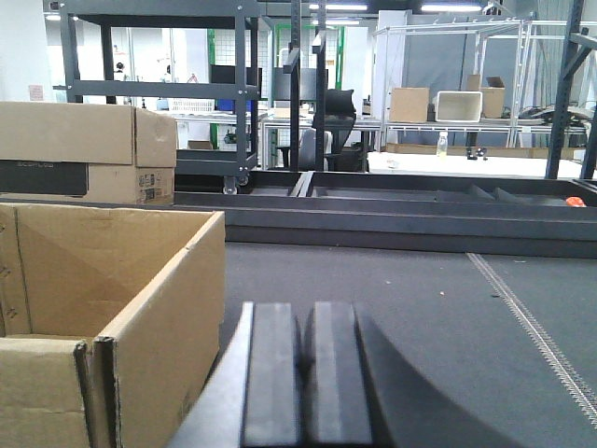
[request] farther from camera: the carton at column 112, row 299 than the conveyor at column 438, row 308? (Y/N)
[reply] N
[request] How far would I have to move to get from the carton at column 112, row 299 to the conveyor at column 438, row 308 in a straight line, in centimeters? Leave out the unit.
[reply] 49.9
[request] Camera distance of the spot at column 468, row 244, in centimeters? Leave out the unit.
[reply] 98.6
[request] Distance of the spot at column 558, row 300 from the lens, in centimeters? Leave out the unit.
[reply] 78.1
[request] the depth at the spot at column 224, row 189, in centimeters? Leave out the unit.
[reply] 173.6
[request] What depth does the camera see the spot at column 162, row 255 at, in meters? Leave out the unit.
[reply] 0.616
